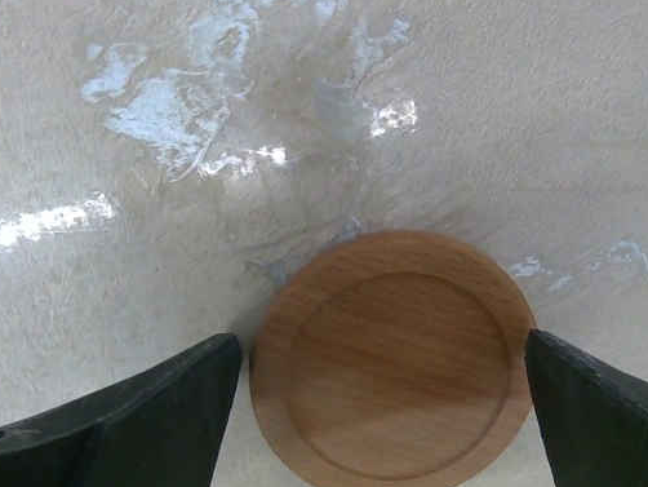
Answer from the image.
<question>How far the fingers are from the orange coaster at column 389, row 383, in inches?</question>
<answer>0.6</answer>
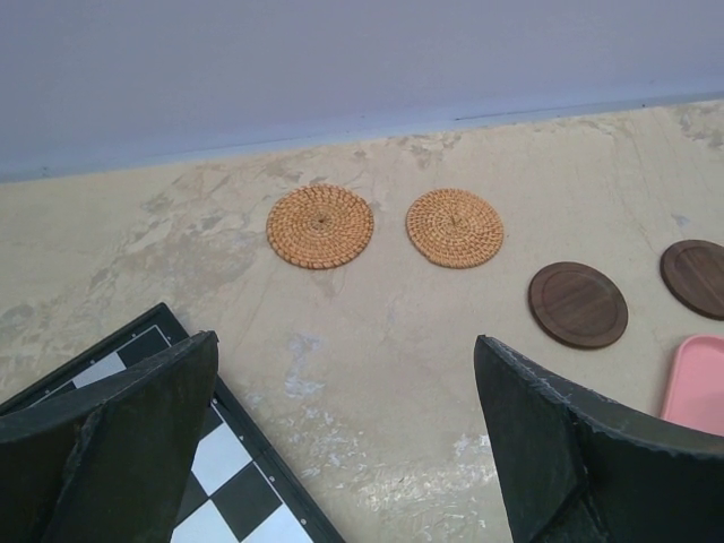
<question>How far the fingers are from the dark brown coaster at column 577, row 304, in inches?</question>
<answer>12.7</answer>
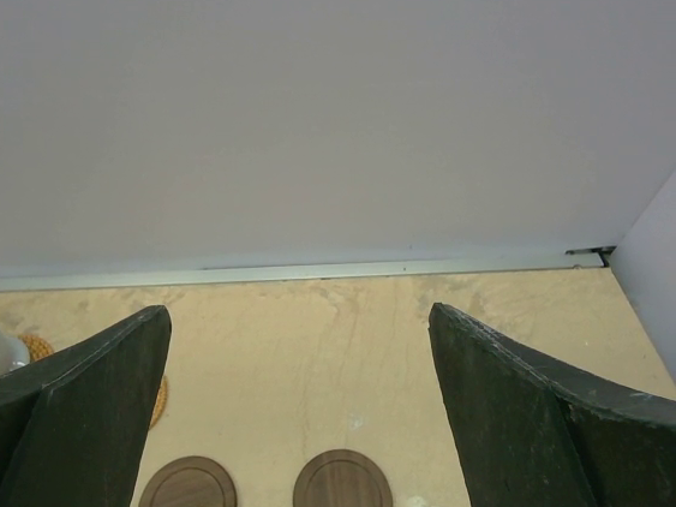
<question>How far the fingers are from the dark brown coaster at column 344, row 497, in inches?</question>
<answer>13.5</answer>
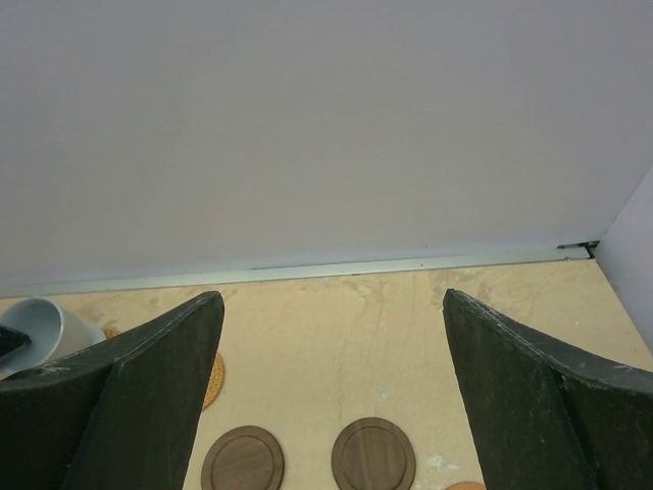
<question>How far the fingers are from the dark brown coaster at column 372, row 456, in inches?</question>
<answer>13.8</answer>
